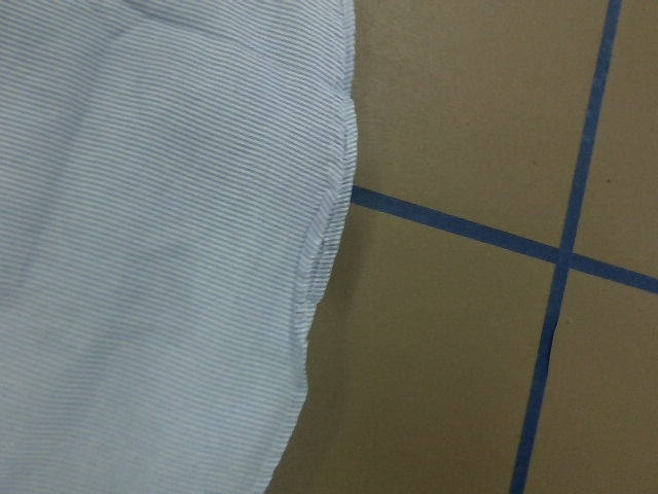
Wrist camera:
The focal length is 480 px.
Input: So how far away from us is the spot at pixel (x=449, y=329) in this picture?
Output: 29.3 cm
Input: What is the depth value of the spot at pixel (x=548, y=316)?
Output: 30.2 cm
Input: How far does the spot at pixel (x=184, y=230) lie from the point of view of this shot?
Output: 24.8 cm
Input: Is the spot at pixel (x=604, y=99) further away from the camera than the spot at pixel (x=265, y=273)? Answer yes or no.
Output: yes
